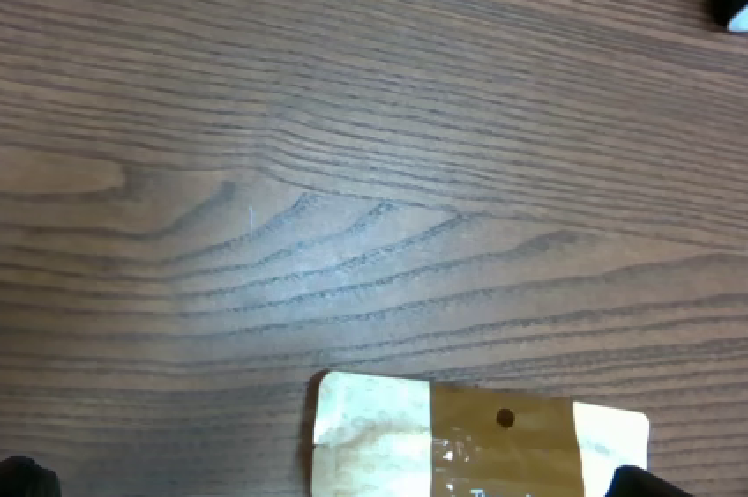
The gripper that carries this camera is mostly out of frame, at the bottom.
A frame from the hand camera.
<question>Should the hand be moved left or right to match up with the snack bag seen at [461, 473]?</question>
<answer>right</answer>
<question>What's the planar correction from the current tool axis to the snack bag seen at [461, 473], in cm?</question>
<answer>right: 5 cm and down: 8 cm</answer>
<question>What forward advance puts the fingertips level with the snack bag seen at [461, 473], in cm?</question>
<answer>approx. 9 cm</answer>
